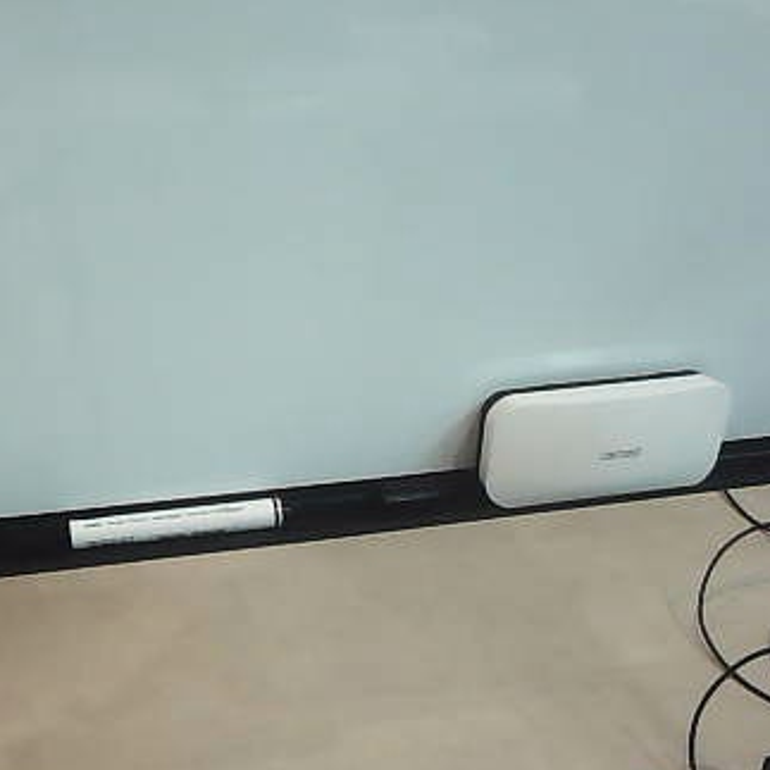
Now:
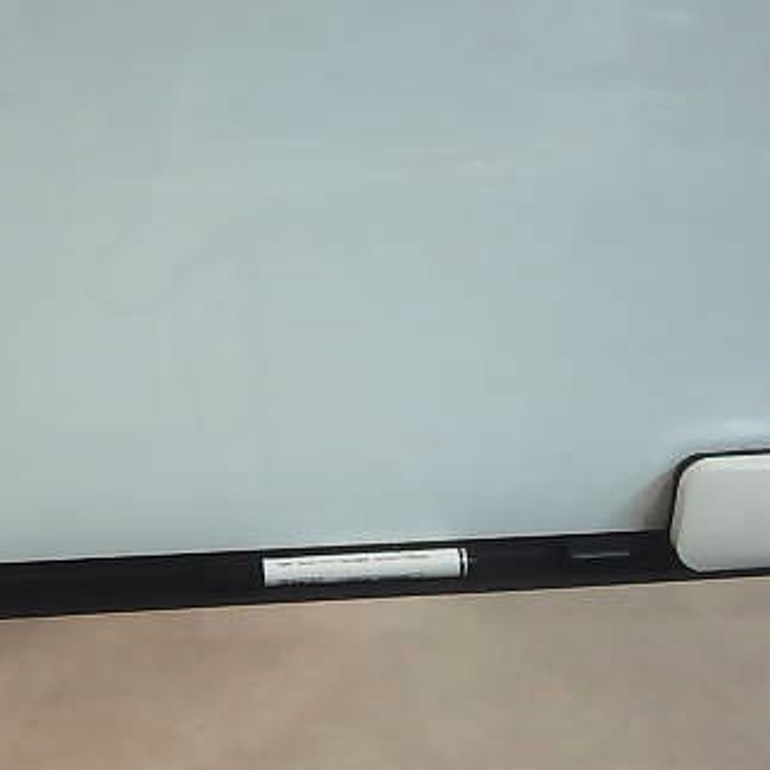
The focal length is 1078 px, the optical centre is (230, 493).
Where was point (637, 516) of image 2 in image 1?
[446, 456]
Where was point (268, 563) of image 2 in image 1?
[75, 525]
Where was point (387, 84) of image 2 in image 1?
[165, 2]
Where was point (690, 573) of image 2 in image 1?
[498, 510]
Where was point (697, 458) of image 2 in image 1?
[501, 395]
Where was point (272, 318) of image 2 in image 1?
[59, 261]
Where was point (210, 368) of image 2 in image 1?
out of view
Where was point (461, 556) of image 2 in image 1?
[275, 506]
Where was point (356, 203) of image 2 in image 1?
[141, 134]
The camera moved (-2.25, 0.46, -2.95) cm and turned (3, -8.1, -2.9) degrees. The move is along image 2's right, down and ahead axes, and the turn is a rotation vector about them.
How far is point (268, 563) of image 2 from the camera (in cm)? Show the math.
Match in image 1: (75, 525)
Lens distortion: small
Corrected for the turn = (75, 525) rotated by (-3, 8.1, 2.9) degrees = (225, 577)
Parallax in x = 225 − 268 = -43 px
Pixels from centre = 225 − 230 = -5 px
Depth = (focal length × move right − pixels from centre × move ahead) / parallax = (1078 × (-2.25) − (-5) × (-2.95)) / (-43) = (-2425.5 − 14.75) / (-43) = -2440.25 / (-43) = 56.8 cm
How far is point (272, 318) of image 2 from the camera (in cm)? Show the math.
Match in image 1: (59, 261)
Lens distortion: small
Corrected for the turn = (59, 261) rotated by (-3, 8.1, 2.9) degrees = (224, 317)
Parallax in x = 224 − 272 = -48 px
Pixels from centre = 224 − 230 = -6 px
Depth = (focal length × move right − pixels from centre × move ahead) / parallax = (1078 × (-2.25) − (-6) × (-2.95)) / (-48) = (-2425.5 − 17.7) / (-48) = -2443.2 / (-48) = 50.9 cm
